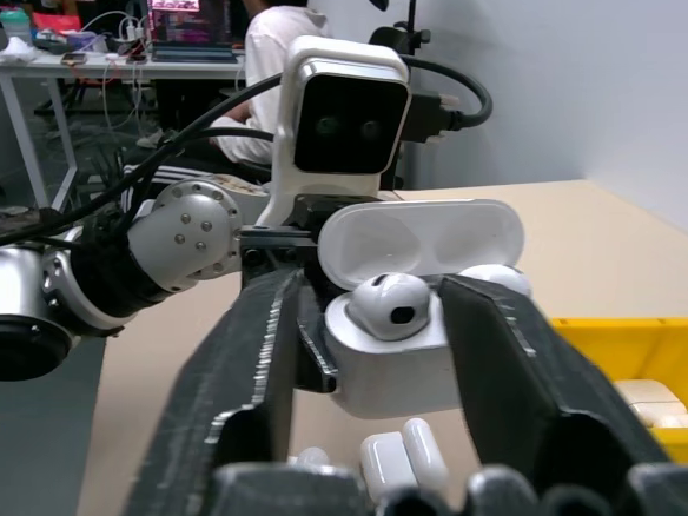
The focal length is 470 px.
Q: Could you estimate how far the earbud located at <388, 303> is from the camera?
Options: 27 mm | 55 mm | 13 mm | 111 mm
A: 111 mm
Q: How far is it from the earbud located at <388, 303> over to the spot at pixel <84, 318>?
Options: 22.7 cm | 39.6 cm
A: 22.7 cm
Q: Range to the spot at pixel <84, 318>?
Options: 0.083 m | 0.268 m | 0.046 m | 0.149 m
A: 0.268 m
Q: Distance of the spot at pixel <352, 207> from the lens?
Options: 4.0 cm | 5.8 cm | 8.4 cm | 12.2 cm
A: 12.2 cm
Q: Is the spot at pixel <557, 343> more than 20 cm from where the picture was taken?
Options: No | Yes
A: No
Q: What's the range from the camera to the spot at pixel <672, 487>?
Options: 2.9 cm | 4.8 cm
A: 4.8 cm
